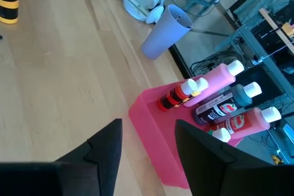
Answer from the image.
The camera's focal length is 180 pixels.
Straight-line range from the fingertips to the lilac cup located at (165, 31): 0.365 m.
